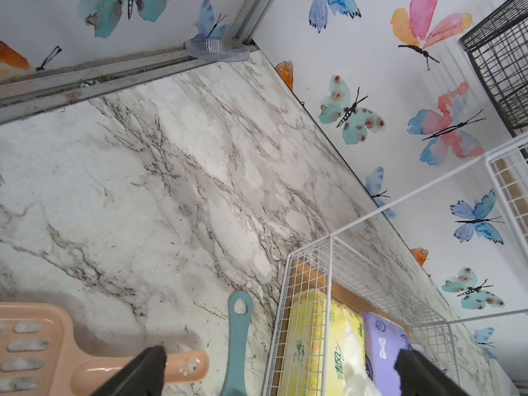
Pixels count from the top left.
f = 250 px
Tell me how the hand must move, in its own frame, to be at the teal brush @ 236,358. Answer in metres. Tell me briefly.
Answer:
Move 0.044 m left, 0.138 m down and 0.100 m forward.
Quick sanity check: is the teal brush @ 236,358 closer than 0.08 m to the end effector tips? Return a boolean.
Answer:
False
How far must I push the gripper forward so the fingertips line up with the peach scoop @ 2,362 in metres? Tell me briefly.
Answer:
About 0.035 m along the axis.
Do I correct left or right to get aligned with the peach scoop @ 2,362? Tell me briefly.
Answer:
Pretty sure it's left.
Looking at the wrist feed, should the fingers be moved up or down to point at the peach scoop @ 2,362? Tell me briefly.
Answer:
Down, as the camera sees it.
